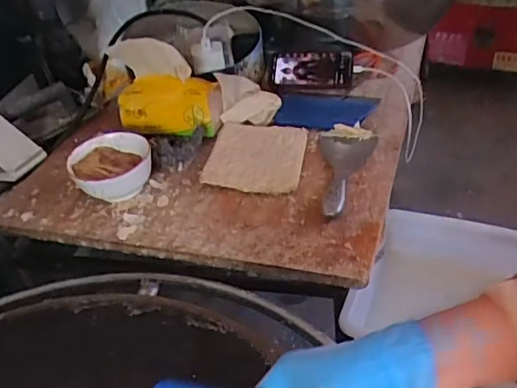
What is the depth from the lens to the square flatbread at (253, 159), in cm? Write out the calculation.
Edges: (209, 154), (302, 163)
True size across the line of sight ≈ 15.2 cm
Size in pixels = √((302 − 209)² + (163 − 154)²) = 93 px
Focal length ≈ 530 px
Distance = focal length × true size / size in pixels = 530 × 15.2 / 93 = 86.6 cm
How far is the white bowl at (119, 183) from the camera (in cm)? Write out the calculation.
Edges: (66, 165), (151, 165)
True size across the line of sight ≈ 13.0 cm
Size in pixels = 151 − 66 = 85 px
Distance = focal length × true size / size in pixels = 530 × 13.0 / 85 = 81.1 cm
